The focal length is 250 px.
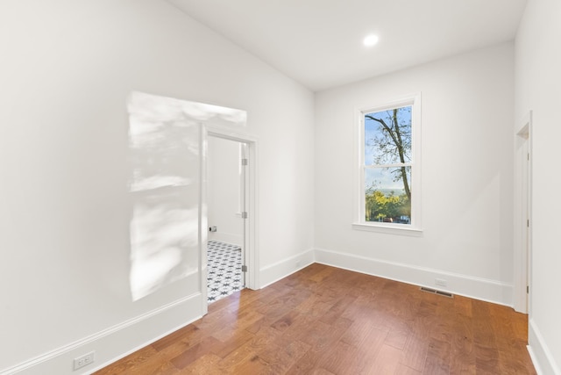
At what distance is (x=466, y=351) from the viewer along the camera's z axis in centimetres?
223

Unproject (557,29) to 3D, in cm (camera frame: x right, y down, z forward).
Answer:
(185, -105, 169)

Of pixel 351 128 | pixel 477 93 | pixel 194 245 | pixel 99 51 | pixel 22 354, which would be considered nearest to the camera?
pixel 22 354

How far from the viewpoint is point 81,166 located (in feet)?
6.42

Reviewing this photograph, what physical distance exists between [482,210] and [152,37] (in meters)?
4.30

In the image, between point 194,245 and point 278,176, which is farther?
point 278,176

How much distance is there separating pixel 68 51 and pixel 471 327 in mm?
4398

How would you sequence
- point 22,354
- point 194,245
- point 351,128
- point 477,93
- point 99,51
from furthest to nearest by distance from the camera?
point 351,128 > point 477,93 > point 194,245 > point 99,51 > point 22,354

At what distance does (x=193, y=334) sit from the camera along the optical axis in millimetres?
2482

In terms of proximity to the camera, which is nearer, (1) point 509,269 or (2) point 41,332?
(2) point 41,332

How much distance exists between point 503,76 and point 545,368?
3.12 metres

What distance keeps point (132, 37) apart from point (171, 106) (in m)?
0.64

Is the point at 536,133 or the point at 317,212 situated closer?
the point at 536,133

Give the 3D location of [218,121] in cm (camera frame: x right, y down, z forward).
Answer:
(-74, -78, 300)

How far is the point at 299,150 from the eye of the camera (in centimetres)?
445

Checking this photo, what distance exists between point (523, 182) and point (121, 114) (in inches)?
168

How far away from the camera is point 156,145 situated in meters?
2.42

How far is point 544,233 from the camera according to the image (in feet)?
6.37

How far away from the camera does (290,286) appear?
3.67 metres

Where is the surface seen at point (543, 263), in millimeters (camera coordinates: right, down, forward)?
(2046, 594, 1966)

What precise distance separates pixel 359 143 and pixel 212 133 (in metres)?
2.55

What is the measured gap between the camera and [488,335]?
2.47m

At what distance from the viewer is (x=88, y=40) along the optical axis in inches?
78.7
